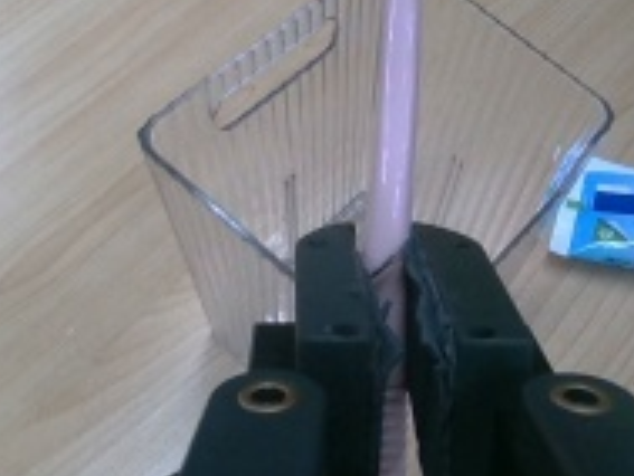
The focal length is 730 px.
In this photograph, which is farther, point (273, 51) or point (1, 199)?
point (1, 199)

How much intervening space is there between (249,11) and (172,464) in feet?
0.788

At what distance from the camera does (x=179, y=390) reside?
0.276 meters

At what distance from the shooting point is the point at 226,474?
63 mm

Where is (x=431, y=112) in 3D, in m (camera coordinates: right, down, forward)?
(0.042, -0.045, 0.270)

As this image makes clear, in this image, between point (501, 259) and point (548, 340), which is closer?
point (501, 259)

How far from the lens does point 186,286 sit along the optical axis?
11.86 inches

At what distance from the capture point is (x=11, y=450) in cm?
26.2

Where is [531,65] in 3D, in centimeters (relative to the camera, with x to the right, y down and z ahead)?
(6.6, -5.3, 22.7)

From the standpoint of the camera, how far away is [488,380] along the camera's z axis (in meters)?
0.080

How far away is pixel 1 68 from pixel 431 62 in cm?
22.4

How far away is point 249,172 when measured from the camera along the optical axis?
0.800 ft

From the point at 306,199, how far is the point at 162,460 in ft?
0.371

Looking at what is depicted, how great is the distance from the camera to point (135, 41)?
1.243 ft

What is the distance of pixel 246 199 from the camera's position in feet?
0.828

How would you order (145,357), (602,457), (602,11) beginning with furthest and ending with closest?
(602,11)
(145,357)
(602,457)

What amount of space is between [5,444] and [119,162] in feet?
0.438

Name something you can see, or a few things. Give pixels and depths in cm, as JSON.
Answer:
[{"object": "cup", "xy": [296, 149], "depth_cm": 26.1}]
